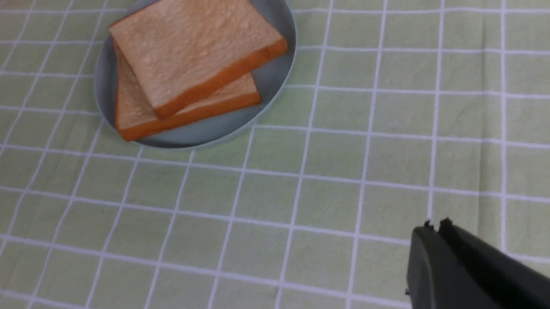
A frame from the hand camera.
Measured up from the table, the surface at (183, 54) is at 4.2 centimeters.
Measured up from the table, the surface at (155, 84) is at 4.6 centimeters.
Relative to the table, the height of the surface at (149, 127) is 2.9 centimeters.
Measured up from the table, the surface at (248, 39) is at 3.8 centimeters.
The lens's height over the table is 28.2 centimeters.
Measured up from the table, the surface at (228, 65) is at 4.2 centimeters.
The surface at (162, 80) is 4.5 centimeters above the table.
